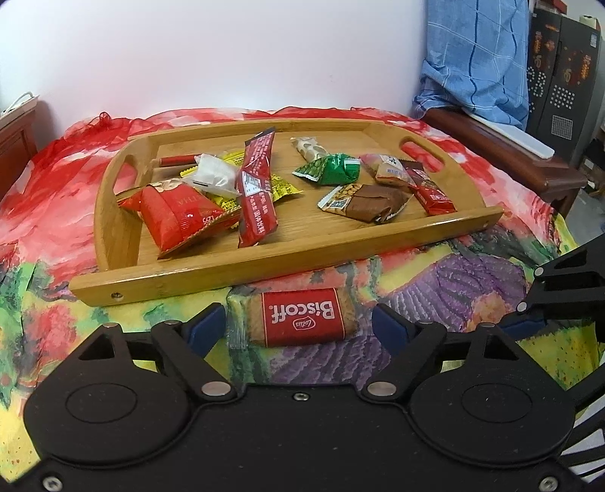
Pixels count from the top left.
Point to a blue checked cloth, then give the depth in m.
(476, 56), 0.554 m
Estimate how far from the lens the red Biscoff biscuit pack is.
0.163 m
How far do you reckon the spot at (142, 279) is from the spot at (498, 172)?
0.563 m
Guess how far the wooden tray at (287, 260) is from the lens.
0.175 m
